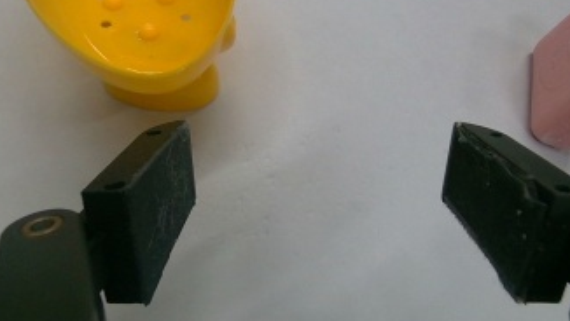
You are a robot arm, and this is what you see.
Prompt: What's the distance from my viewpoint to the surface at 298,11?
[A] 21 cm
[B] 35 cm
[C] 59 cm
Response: [A] 21 cm

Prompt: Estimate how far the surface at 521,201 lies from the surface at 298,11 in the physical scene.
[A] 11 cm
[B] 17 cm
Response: [B] 17 cm

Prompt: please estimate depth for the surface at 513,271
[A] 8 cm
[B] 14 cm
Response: [A] 8 cm

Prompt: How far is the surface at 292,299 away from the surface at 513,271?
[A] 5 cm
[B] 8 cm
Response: [B] 8 cm

